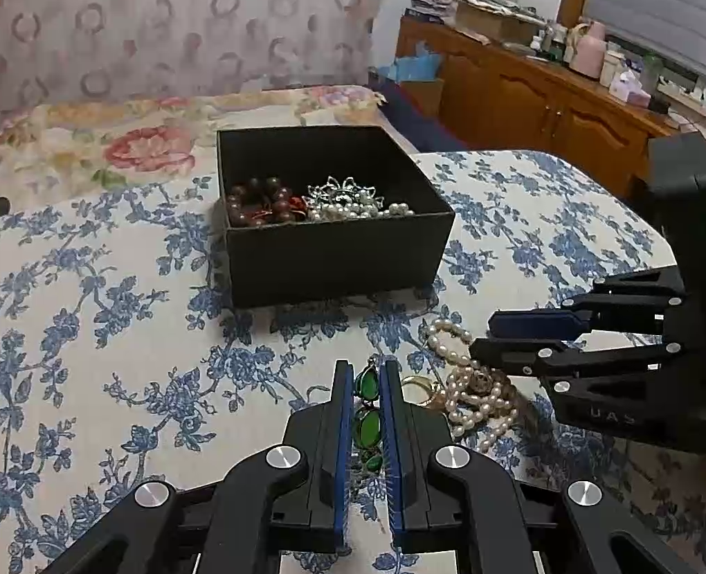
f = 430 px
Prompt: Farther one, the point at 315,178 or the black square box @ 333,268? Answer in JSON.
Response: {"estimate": "point at 315,178"}

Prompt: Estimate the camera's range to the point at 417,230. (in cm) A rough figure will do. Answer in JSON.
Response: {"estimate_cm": 23}

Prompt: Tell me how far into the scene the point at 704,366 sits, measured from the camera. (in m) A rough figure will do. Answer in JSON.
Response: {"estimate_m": 0.12}

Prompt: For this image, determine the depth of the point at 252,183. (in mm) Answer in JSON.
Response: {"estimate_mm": 310}

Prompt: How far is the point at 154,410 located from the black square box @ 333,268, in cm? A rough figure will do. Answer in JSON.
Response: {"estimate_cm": 12}

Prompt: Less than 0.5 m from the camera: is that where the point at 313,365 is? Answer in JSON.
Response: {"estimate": true}

